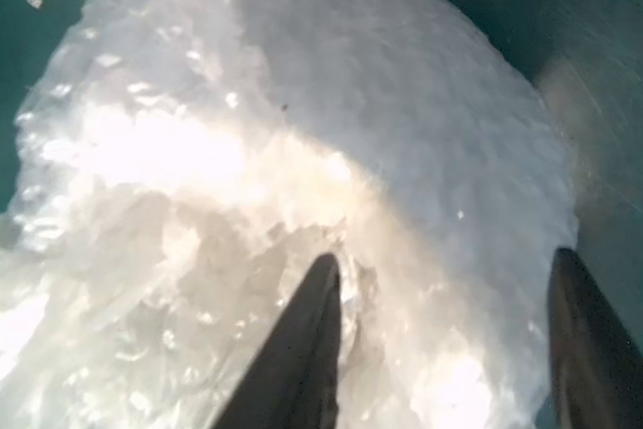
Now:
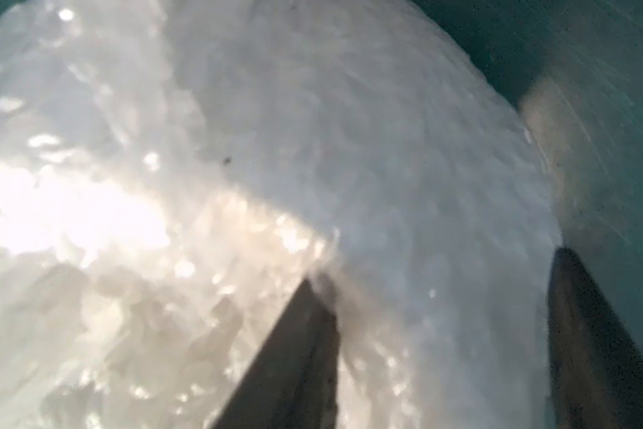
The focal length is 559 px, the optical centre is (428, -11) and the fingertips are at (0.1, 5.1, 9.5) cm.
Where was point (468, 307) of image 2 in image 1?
[491, 230]
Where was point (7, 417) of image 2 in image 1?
[101, 328]
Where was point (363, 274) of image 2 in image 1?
[402, 197]
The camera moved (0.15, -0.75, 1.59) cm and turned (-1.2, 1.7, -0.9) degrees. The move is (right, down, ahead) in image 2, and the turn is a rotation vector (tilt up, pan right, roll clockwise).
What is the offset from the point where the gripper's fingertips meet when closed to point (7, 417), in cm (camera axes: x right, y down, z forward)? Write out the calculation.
Match in image 1: (101, 328)
Lens distortion: small
Corrected for the turn = (101, 328) rotated by (1.2, -1.7, 0.9) degrees = (77, 313)
Shift in y = 313 - 417 = -104 px
Pixels from centre = 313 - (-11) = 324 px
Depth = (focal length × move down - pixels from centre × move ahead) / shift = (559 × (-0.75) - 324 × 1.59) / (-104) = (-419.25 - 515.16) / (-104) = -934.41 / (-104) = 9.0 cm
Right of the camera ≈ -6.8 cm
Down from the camera ≈ 6.4 cm
From the fingertips = (right, down, depth) - fingertips = (-6.8, 6.4, 9.0) - (0.1, 5.1, 9.5) = (-6.9, 1.3, -0.5) cm
Between the fingers? no
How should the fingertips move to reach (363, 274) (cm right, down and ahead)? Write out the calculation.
Match in image 1: (402, 197)
Lens distortion: small
Corrected for the turn = (402, 197) rotated by (1.2, -1.7, 0.9) degrees = (382, 184)
Shift in y = 184 - 274 = -90 px
Pixels from centre = 184 - (-11) = 195 px
Depth = (focal length × move down - pixels from centre × move ahead) / shift = (559 × (-0.75) - 195 × 1.59) / (-90) = (-419.25 - 310.05) / (-90) = -729.3 / (-90) = 8.1 cm
Right of the camera ≈ -0.9 cm
Down from the camera ≈ 3.9 cm
From the fingertips = (right, down, depth) - fingertips = (-0.9, 3.9, 8.1) - (0.1, 5.1, 9.5) = (-1.0, -1.2, -1.4) cm
Between the fingers? maybe
